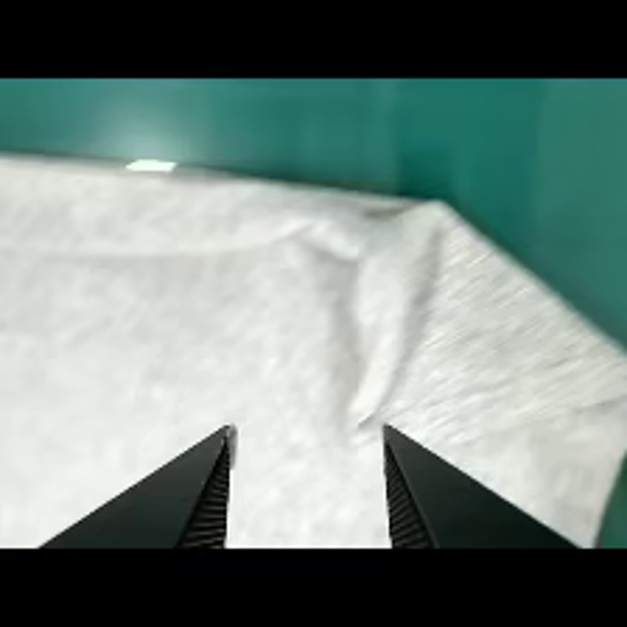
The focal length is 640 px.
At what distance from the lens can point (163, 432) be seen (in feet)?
0.94

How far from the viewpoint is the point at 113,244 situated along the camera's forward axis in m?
0.27

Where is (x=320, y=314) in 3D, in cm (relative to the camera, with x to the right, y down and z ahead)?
(2.0, -1.4, 25.9)

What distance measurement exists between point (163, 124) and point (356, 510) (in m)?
0.18

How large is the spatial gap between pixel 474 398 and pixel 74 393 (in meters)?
0.17

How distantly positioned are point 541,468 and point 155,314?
0.17m

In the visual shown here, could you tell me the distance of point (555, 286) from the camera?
0.24m

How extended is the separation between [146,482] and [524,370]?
0.573ft

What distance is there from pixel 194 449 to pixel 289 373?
121 mm

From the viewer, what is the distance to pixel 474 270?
24.5 cm

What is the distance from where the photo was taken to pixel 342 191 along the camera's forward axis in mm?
247

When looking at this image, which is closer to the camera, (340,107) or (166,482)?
(166,482)

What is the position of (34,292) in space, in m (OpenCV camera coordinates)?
(-0.103, -0.024, 0.279)

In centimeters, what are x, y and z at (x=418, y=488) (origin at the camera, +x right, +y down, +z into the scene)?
(2.9, 2.8, 12.8)

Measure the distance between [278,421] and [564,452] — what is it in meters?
0.12

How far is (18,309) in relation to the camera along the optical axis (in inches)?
11.11

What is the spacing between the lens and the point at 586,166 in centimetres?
22.9

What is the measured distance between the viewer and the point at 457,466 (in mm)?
266

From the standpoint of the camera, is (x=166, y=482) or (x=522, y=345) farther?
(x=522, y=345)

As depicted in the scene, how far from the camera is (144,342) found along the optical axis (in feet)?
0.91

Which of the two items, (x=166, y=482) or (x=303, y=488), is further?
(x=303, y=488)
